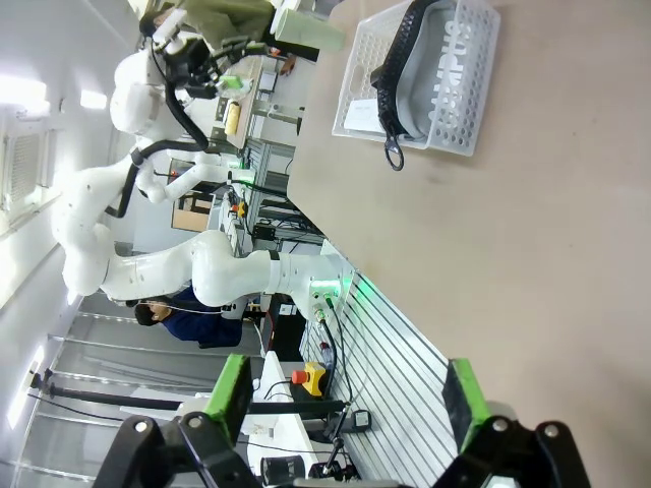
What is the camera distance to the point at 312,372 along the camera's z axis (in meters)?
0.981

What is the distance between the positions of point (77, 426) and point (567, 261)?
3473mm

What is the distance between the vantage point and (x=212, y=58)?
0.556 metres

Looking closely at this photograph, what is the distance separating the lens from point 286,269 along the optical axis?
3.197 ft

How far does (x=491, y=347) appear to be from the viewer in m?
0.343

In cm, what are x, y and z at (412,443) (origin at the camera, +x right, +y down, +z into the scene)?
(16.3, 36.4, 61.7)

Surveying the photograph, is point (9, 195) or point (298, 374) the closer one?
point (298, 374)

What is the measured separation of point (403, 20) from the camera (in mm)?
372

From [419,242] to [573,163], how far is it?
0.240 m

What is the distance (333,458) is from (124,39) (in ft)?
15.507

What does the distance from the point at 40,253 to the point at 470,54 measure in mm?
3313

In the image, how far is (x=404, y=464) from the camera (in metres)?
0.628

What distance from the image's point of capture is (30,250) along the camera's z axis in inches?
87.83

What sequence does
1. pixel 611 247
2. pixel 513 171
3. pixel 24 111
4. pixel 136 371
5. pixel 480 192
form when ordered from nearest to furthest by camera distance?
1. pixel 611 247
2. pixel 513 171
3. pixel 480 192
4. pixel 24 111
5. pixel 136 371

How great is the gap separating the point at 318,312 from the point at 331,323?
47 mm

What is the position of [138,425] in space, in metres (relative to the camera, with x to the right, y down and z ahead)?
(-0.054, 0.050, 0.088)

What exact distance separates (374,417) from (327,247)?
531mm

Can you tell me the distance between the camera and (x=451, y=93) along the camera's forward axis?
0.357 metres

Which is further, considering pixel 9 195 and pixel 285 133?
pixel 285 133

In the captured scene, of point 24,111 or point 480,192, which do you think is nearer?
point 480,192

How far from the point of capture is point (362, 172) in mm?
653

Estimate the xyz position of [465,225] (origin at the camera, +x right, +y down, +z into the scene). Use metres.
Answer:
(0.160, -0.030, 0.402)

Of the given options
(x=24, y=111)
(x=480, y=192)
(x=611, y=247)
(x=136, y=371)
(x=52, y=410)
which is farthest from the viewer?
(x=136, y=371)
